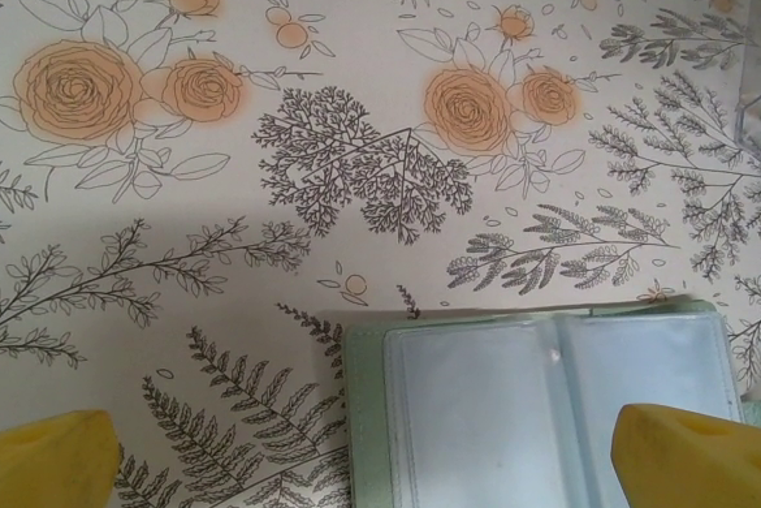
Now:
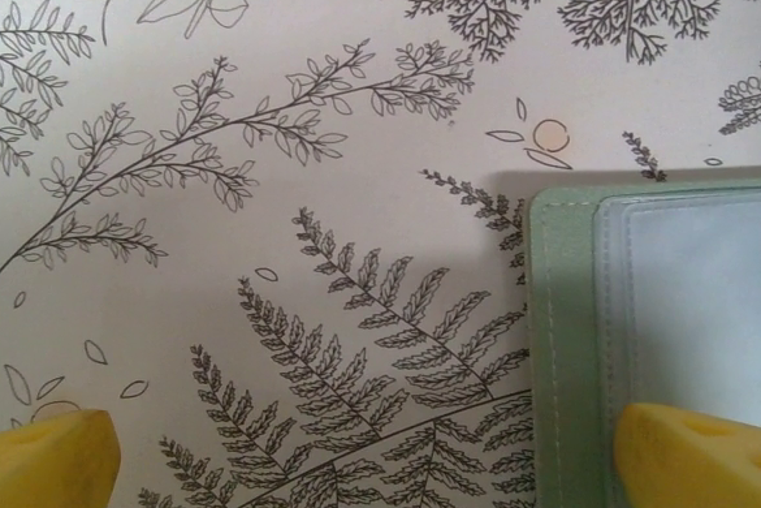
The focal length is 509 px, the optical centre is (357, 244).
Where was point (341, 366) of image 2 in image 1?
[217, 438]
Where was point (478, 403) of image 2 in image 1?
[309, 458]
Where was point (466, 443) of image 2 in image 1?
[301, 487]
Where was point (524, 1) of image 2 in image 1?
[341, 202]
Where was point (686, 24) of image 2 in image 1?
[429, 224]
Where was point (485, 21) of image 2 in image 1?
[318, 212]
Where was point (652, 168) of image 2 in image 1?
[412, 306]
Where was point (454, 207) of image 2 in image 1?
[296, 328]
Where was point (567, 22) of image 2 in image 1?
[366, 217]
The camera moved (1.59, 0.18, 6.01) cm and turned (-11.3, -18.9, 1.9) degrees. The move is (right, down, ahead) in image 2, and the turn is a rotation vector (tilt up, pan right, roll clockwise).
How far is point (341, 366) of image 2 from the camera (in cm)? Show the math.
Same point in image 1: (217, 438)
Lens distortion: small
Corrected for the turn = (217, 438) rotated by (11.3, 18.9, -1.9) degrees = (396, 326)
Parallax in x = 396 - 341 = 55 px
Pixels from centre = 396 - 357 = 39 px
Depth = (focal length × move right - pixels from centre × move ahead) / parallax = (509 × 1.59 - 39 × 6.01) / 55 = (809.31 - 234.39) / 55 = 574.92 / 55 = 10.5 cm
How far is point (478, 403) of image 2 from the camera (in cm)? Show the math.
Same point in image 1: (309, 458)
Lens distortion: small
Corrected for the turn = (309, 458) rotated by (11.3, 18.9, -1.9) degrees = (483, 349)
Parallax in y = 349 - 403 = -54 px
Pixels from centre = 349 - 244 = 105 px
Depth = (focal length × move down - pixels from centre × move ahead) / parallax = (509 × 0.18 - 105 × 6.01) / (-54) = (91.62 - 631.05) / (-54) = -539.43 / (-54) = 10.0 cm
